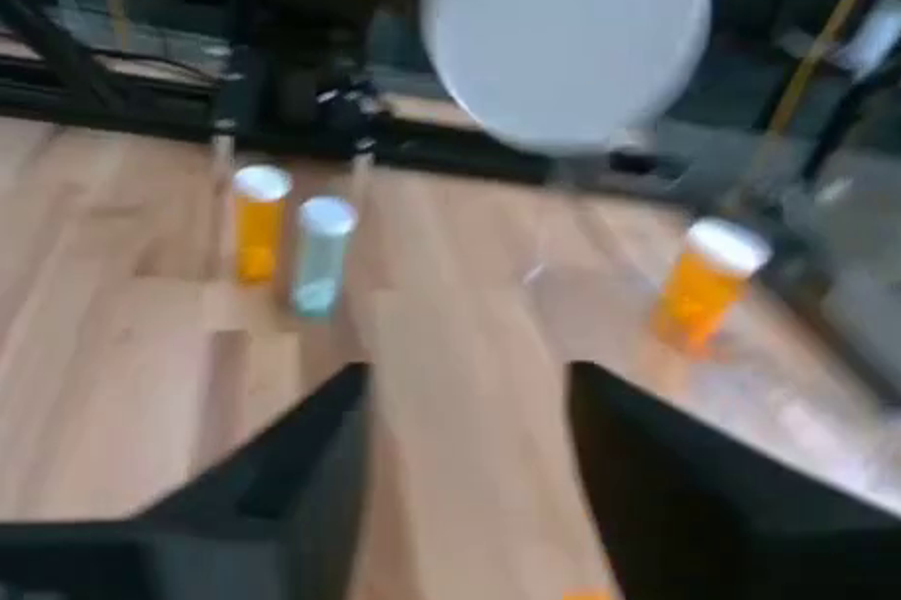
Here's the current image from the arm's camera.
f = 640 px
Tell me if the gripper is on the right or left side of the pale teal medicine bottle @ 329,215 as shown in the photo.
a: left b: right
b
To back off from the white cap @ 726,244, should the gripper slide right or left?
a: right b: left
b
